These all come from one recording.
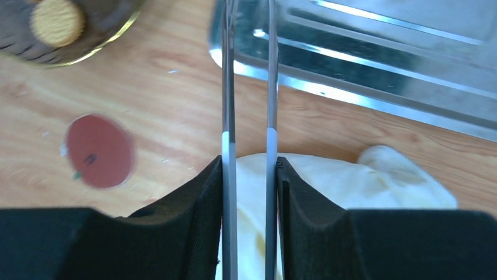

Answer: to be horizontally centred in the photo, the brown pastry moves right.
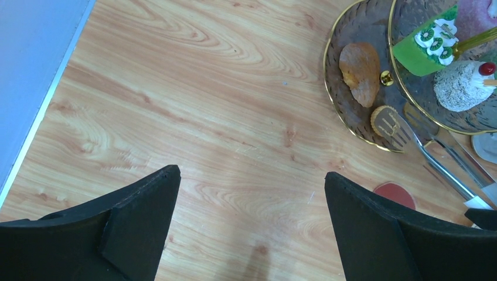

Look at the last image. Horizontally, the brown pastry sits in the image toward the right.
